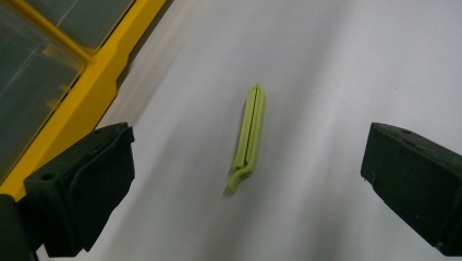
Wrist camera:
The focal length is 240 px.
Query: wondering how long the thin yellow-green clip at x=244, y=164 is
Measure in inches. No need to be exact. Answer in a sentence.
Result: A ruler laid along the thin yellow-green clip at x=244, y=164 would read about 2in.
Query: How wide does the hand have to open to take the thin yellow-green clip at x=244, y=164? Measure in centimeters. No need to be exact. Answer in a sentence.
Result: To fit around the thin yellow-green clip at x=244, y=164, the fingers should spread 1cm.
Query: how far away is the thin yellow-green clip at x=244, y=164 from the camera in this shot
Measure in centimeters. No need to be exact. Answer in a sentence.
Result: Looking through the camera, the thin yellow-green clip at x=244, y=164 is about 14cm away.
